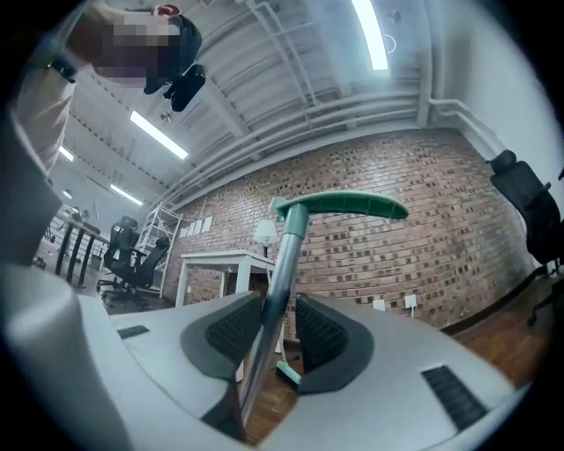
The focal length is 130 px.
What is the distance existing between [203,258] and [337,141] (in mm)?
2123

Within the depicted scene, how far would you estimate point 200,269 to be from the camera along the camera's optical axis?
1700mm

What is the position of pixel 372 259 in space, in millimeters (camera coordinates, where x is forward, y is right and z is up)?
(929, 723, -280)

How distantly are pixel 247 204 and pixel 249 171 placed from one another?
0.743 meters

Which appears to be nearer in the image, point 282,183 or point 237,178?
point 282,183

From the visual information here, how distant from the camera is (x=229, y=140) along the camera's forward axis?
7.016ft

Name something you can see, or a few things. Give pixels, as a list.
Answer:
- green grip (352, 205)
- pole (278, 282)

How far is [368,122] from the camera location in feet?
5.090

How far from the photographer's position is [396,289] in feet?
2.473

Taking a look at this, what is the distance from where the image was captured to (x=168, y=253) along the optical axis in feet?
7.548

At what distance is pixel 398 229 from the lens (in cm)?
91.5

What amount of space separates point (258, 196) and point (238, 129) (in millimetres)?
1109

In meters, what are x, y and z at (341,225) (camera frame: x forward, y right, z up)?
(1.155, 0.543, -0.013)

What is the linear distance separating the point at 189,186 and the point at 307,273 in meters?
3.062

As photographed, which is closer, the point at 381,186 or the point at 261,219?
the point at 381,186

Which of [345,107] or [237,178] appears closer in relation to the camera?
[345,107]

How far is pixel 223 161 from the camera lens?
82.24 inches

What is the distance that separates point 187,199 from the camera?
3052 millimetres
